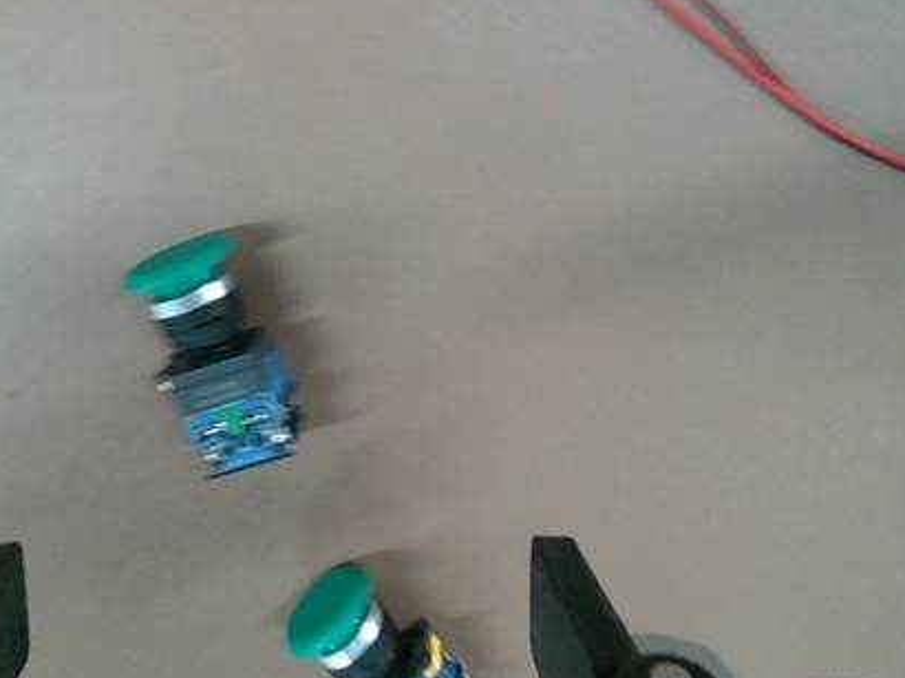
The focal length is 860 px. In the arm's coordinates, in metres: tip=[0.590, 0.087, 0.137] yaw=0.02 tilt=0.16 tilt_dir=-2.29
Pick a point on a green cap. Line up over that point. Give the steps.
Green cap: pixel (334, 610)
Going straight down, the gripper lands at: (353, 323)
Error right in the picture ≈ -0.007 m
Error up in the picture ≈ -0.102 m
Picture right, in the arm's axes = (cos(yaw), sin(yaw)) = (cos(0.02), sin(0.02)) = (1.000, 0.020)
Picture up, in the arm's axes = (-sin(yaw), cos(yaw)) = (-0.020, 1.000)
Move = error right · picture right + error up · picture up = -0.007 · (1.000, 0.020) + (-0.102) · (-0.020, 1.000) = (-0.005, -0.102) m
New position = tip + move = (0.590, 0.087) + (-0.005, -0.102) = (0.585, -0.015) m
Distance to move = √((-0.005)² + (-0.102)²) = 0.102 m
Lined up before the move (within 0.02 m)? 0.102 ≥ 0.02, so no
